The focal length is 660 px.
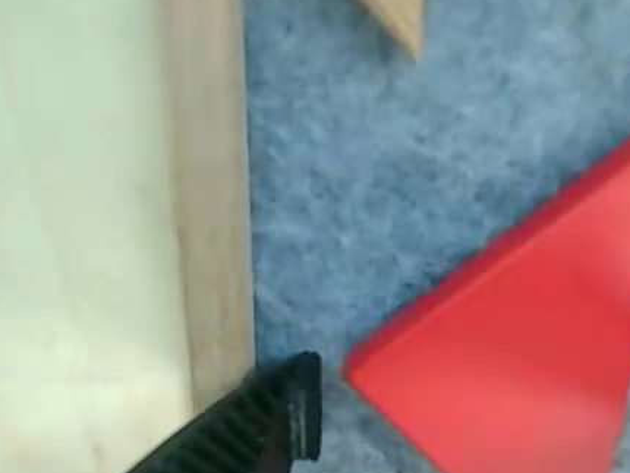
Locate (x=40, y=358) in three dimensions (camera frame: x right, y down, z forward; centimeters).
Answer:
(-4.9, 2.2, 12.3)

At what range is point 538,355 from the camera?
106mm

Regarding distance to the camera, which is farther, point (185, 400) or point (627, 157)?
point (185, 400)

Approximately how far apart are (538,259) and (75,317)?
79mm

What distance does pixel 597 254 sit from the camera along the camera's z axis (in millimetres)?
98

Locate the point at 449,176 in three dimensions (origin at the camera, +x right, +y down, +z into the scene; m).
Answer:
(0.021, -0.010, 0.104)

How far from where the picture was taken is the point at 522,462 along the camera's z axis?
115 millimetres

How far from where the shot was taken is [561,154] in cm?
10.1

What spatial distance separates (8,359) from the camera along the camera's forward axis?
124 mm

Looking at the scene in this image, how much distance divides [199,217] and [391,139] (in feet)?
0.104

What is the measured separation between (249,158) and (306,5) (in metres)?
0.025

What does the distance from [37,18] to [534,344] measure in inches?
3.53

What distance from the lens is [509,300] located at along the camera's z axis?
4.03 inches

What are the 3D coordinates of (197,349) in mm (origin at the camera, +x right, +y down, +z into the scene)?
(-19, 19, 110)

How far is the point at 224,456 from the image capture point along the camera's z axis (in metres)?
0.094

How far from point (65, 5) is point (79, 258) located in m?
0.040

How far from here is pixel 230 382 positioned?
11.2 centimetres

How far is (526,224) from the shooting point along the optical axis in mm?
103

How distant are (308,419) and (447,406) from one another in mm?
24

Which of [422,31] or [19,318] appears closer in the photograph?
[422,31]
